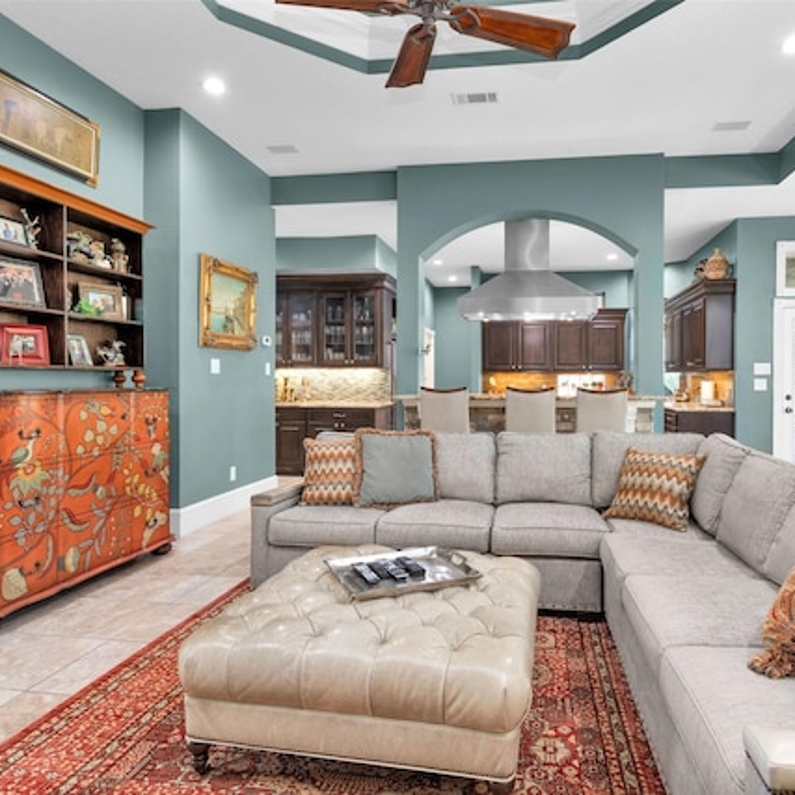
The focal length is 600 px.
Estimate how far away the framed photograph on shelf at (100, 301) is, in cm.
385.7
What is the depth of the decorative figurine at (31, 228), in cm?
333.6
